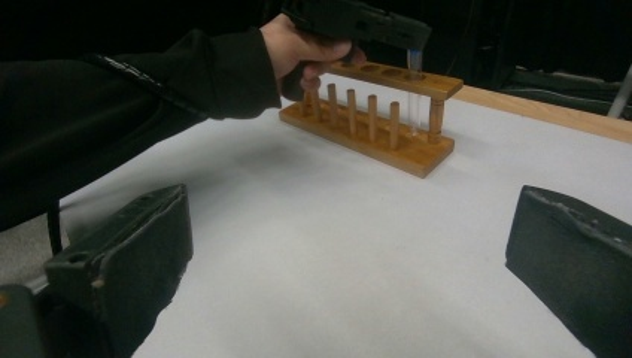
distance from the tube at <415, 112> to the point at <415, 73> is roughly 4.9 cm
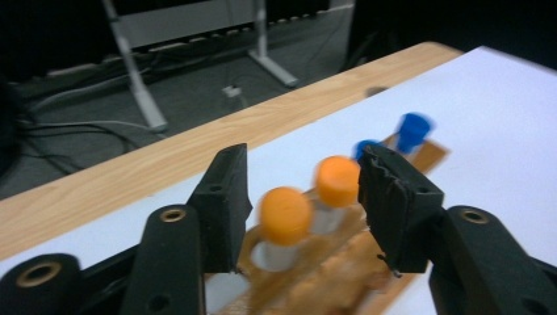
distance from the wooden strip at <199, 139> to the point at <267, 42> is roughly 184.8 cm
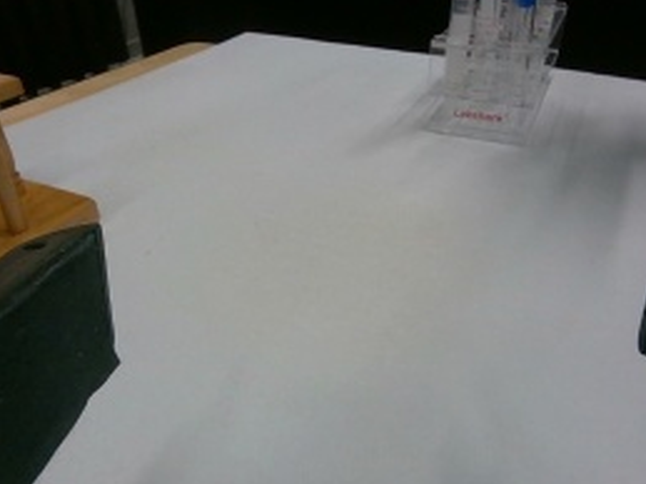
distance from the point at <76, 155> to the point at <198, 482> is roughly 30.2 cm
